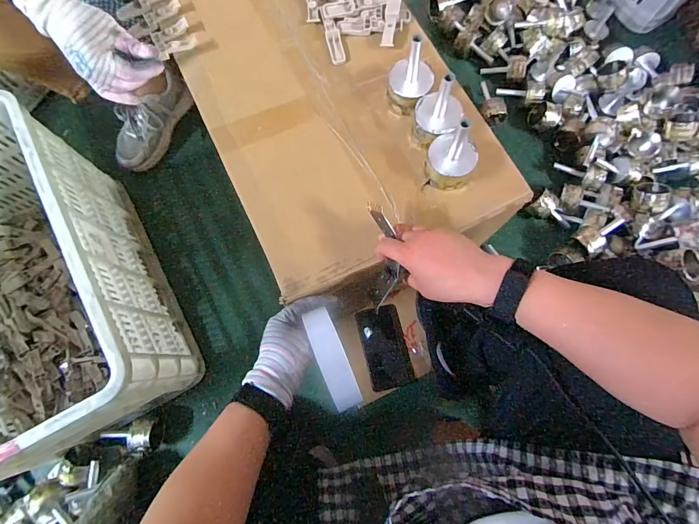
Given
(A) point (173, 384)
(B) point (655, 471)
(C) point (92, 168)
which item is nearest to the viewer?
(B) point (655, 471)

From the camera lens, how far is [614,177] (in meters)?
0.845

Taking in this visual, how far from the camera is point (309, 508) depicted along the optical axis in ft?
1.378

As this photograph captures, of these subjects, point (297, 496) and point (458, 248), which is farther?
point (297, 496)

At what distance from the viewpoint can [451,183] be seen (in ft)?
1.581

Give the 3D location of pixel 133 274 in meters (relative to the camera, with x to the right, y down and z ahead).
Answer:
(-0.413, 0.023, 0.714)

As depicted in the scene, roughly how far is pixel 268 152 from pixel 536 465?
0.503m

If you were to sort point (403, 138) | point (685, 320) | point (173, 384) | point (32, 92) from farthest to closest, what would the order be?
point (32, 92)
point (173, 384)
point (403, 138)
point (685, 320)

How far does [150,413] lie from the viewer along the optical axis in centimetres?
74.4

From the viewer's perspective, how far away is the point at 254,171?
20.33 inches

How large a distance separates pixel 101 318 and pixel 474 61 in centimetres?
100.9

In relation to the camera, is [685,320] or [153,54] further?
[153,54]

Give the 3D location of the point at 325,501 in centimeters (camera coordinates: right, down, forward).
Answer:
(-2.8, 27.7, 43.1)

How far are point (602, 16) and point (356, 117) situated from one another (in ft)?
2.889

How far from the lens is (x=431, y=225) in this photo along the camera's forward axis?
49.2 cm

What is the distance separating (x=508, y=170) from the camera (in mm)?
508

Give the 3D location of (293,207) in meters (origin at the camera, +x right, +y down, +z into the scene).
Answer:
(-0.076, -0.075, 0.507)

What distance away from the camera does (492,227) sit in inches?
22.91

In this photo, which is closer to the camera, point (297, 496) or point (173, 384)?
point (297, 496)

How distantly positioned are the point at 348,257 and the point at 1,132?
67.0cm

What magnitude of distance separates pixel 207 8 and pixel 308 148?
296mm

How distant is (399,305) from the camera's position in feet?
2.650

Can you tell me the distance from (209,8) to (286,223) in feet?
1.265
